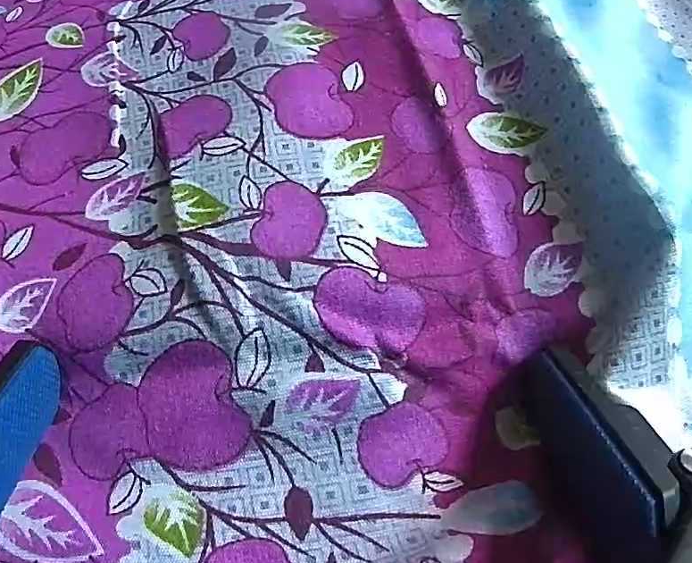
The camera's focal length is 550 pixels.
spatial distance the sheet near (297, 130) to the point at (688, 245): 10 cm
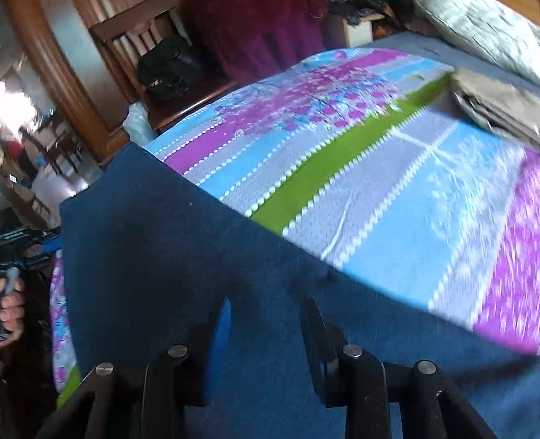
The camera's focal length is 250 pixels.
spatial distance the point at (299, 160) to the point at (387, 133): 11 cm
